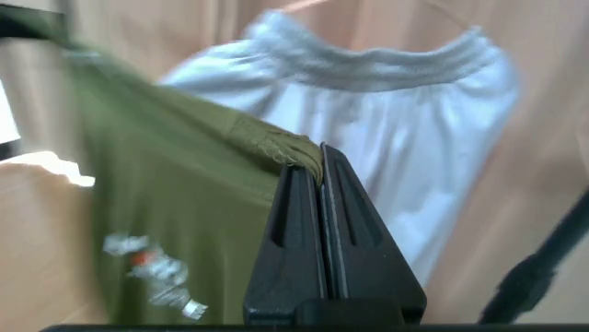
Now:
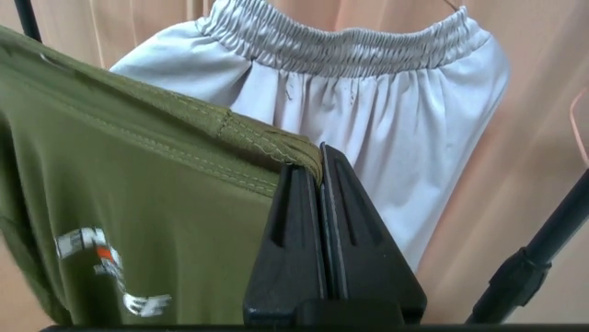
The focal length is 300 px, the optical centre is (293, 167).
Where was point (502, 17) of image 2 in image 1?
[511, 39]
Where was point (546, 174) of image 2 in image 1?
[553, 189]
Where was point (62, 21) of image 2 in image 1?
[94, 31]
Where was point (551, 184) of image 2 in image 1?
[558, 199]
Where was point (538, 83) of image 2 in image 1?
[546, 101]
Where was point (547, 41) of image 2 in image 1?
[554, 62]
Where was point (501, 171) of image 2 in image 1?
[509, 185]
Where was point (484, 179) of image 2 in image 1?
[492, 191]
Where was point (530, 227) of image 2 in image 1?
[537, 240]
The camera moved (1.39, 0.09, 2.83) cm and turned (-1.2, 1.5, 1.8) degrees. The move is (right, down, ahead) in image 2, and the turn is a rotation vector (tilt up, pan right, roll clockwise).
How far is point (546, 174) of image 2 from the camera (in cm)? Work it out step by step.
Match in image 1: (553, 189)
Lens distortion: small
Corrected for the turn = (553, 189) rotated by (1.2, -1.5, -1.8) degrees = (540, 174)
Parallax in x = 540 - 546 = -6 px, too small to triangulate
Estimated depth ≈ 51.6 cm
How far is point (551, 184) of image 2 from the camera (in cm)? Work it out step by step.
Match in image 1: (558, 199)
Lens distortion: small
Corrected for the turn = (558, 199) rotated by (1.2, -1.5, -1.8) degrees = (545, 184)
Parallax in x = 545 - 551 = -6 px, too small to triangulate
Estimated depth ≈ 52.1 cm
